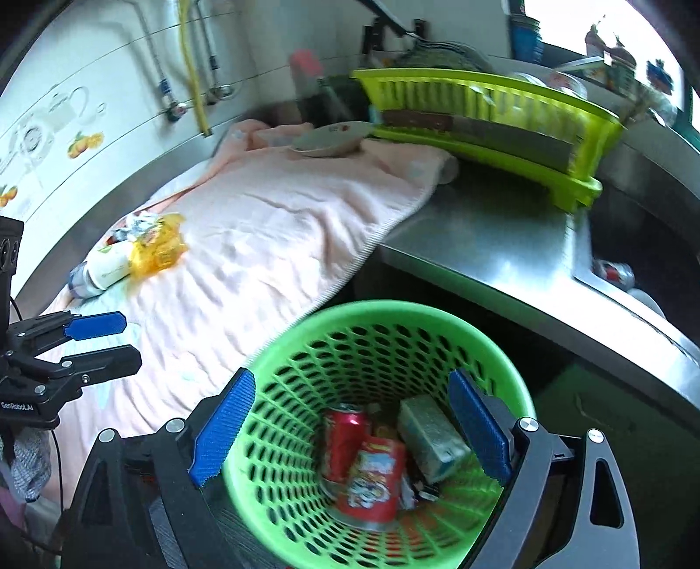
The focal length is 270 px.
- What's the difference between how far the spot at pixel (232, 216) is and how far the spot at pixel (494, 215) is from the camera, in cm?
- It's 7.7cm farther away.
- depth check: the spot at pixel (179, 183) vs the spot at pixel (138, 261), which is farther
- I think the spot at pixel (179, 183).
- The spot at pixel (141, 193) and the spot at pixel (385, 439): which one is nearer to the camera?
- That would be the spot at pixel (385, 439).
- At what distance from the camera does the spot at pixel (160, 139) appear, in cm?
- About 45.6cm.
